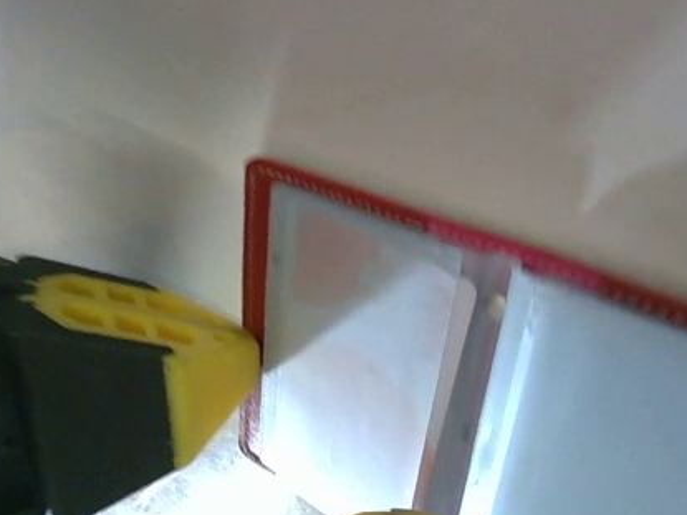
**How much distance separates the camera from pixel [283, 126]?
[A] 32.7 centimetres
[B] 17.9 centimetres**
B

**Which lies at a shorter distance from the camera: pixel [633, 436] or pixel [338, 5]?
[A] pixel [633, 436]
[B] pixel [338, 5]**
A

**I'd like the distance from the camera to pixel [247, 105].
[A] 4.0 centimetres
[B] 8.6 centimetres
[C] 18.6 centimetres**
C

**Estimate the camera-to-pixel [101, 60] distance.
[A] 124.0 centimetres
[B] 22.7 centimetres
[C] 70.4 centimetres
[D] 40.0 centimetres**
B

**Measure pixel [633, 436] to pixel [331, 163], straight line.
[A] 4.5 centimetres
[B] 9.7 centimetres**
B

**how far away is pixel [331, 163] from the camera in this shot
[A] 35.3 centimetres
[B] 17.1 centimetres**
B

